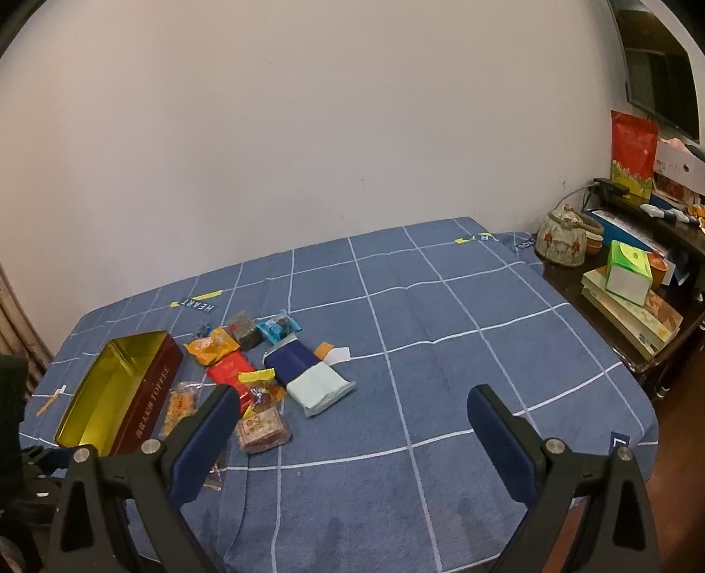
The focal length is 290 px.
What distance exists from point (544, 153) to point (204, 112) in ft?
2.702

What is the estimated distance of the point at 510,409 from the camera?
0.233 m

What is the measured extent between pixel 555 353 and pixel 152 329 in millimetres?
689

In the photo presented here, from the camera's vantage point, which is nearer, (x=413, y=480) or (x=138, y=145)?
(x=413, y=480)

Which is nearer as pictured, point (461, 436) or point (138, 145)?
point (461, 436)

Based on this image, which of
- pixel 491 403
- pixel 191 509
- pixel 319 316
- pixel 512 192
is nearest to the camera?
pixel 491 403

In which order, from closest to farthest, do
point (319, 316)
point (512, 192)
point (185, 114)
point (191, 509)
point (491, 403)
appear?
point (491, 403), point (191, 509), point (319, 316), point (185, 114), point (512, 192)

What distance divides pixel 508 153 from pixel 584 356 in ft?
1.740

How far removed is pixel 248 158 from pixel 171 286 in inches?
14.70

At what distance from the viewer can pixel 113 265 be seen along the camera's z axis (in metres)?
0.589

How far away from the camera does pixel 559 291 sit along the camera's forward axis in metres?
0.463

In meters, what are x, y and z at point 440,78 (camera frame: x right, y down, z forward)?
(0.190, -0.457, 0.480)

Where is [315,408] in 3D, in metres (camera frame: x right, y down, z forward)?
(-0.038, 0.125, 0.271)

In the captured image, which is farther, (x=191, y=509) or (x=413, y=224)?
(x=413, y=224)

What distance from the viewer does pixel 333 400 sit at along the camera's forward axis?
28.1 centimetres

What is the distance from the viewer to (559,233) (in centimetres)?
50.4

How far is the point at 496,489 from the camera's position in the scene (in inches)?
6.69

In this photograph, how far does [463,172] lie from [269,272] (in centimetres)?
48.9

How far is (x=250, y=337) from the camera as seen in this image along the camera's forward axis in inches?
14.92

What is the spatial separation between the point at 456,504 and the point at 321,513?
0.374 feet

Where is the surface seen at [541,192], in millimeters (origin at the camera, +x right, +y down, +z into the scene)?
(515, -264, 626)

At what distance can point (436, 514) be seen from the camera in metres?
0.166

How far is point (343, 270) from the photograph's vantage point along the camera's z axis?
1.724 feet
